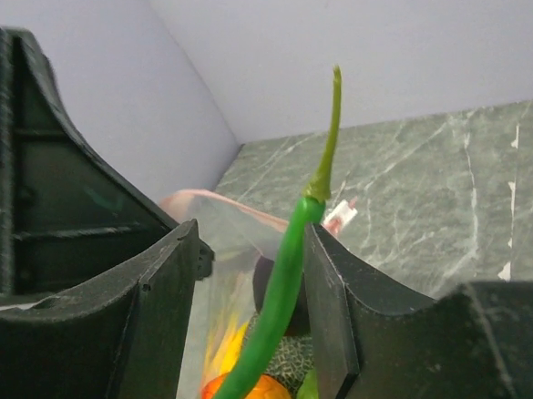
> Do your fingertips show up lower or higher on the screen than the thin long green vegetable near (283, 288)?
Higher
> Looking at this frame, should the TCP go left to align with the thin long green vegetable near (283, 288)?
No
